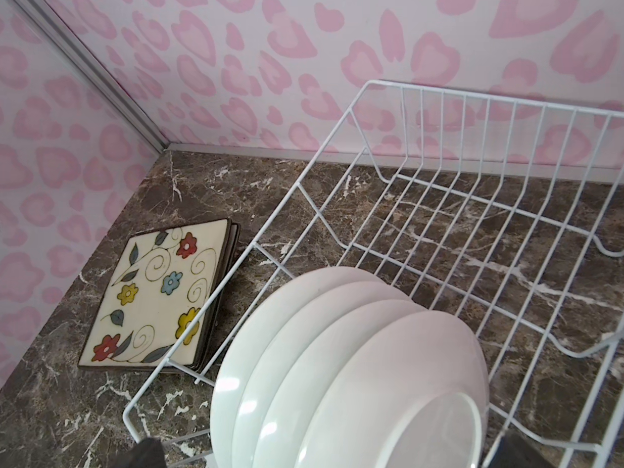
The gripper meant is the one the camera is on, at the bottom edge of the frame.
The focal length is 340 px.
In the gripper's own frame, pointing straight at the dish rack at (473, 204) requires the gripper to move down.
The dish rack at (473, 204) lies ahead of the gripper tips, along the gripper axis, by 355 millimetres.
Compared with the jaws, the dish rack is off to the right.
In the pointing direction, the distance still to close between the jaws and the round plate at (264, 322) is 128 millimetres.
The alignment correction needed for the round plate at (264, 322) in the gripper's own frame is 44 millimetres to the left and 50 millimetres down.
